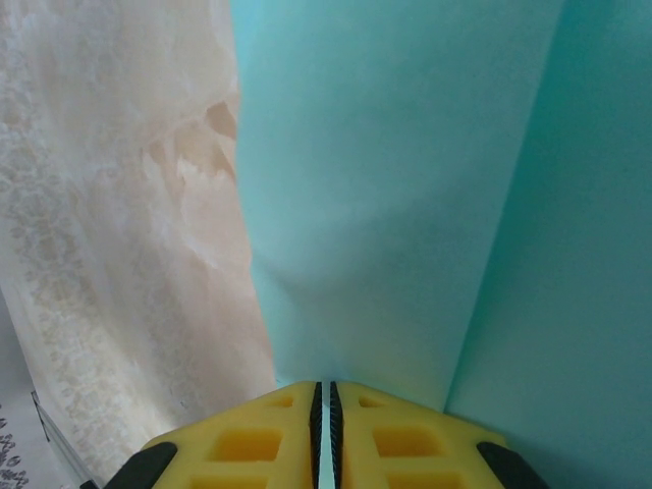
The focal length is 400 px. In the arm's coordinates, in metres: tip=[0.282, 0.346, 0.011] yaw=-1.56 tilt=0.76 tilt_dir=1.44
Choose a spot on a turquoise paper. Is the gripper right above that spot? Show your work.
Turquoise paper: at (409, 204)
Spot straight below the gripper: (338, 393)
Offset right in the picture: about 0.015 m
Offset up in the picture: about 0.049 m
Picture right, in the arm's axes = (cos(yaw), sin(yaw)) = (cos(-1.56), sin(-1.56)) = (0.011, -1.000)
Picture up, in the arm's axes = (-sin(yaw), cos(yaw)) = (1.000, 0.011)
Move = offset right * picture right + offset up * picture up = 0.015 * (0.011, -1.000) + 0.049 * (1.000, 0.011) = (0.049, -0.014) m
New position = tip + move = (0.282, 0.346) + (0.049, -0.014) = (0.331, 0.332) m
Length of the move = sqrt(0.049^2 + (-0.014)^2) = 0.051 m
Lined up (within 0.02 m)? 0.051 >= 0.02, so no
